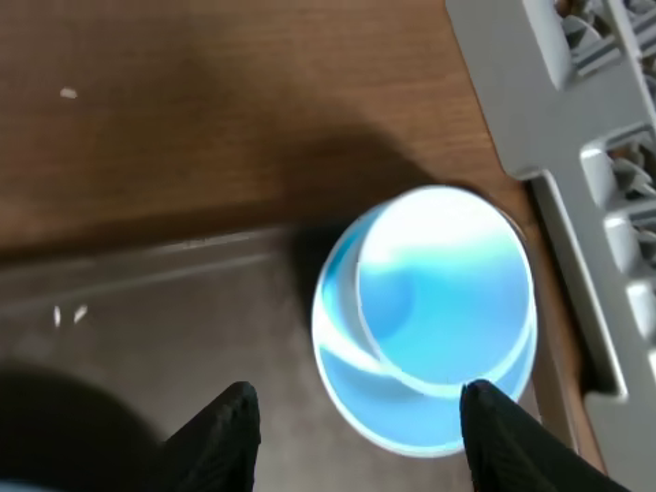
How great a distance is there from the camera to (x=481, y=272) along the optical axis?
0.638ft

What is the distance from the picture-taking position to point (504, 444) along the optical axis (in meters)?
0.07

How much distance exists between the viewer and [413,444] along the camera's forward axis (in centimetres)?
19.5

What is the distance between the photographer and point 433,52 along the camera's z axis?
280 millimetres

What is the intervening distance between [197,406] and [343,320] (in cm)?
9.0

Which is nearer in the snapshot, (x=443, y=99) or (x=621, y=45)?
(x=621, y=45)

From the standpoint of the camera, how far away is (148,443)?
0.685ft

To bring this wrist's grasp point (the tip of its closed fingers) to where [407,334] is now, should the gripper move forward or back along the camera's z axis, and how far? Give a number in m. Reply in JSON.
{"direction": "forward", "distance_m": 0.135}

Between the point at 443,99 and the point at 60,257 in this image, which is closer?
the point at 60,257

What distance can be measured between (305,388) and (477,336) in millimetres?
95

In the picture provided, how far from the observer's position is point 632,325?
237mm

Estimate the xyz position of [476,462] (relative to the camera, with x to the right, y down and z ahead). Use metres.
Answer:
(0.029, 0.043, 0.085)

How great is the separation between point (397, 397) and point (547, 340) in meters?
0.12

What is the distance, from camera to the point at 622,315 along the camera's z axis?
0.789 ft

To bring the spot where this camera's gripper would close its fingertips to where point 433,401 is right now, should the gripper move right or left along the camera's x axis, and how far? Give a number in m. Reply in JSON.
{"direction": "right", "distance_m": 0.049}

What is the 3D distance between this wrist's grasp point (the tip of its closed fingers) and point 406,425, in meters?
0.12

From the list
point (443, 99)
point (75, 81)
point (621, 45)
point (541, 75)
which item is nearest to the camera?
point (621, 45)

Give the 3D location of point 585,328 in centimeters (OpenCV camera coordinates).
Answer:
(16.9, 5.4, 27.7)

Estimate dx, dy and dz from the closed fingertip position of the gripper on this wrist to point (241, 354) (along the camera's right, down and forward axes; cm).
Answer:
(-4.9, 2.0, 13.0)

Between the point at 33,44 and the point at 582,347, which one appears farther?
the point at 582,347

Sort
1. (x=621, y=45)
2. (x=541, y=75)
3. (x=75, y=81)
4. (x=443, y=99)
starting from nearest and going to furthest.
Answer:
1. (x=621, y=45)
2. (x=75, y=81)
3. (x=541, y=75)
4. (x=443, y=99)

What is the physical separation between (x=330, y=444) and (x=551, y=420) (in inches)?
5.77

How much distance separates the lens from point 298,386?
23.1cm

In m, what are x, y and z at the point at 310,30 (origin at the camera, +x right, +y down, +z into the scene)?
(-0.009, -0.124, 0.257)

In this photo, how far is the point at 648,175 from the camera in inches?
8.24

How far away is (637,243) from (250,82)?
22.7 centimetres

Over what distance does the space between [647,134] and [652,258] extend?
0.07 meters
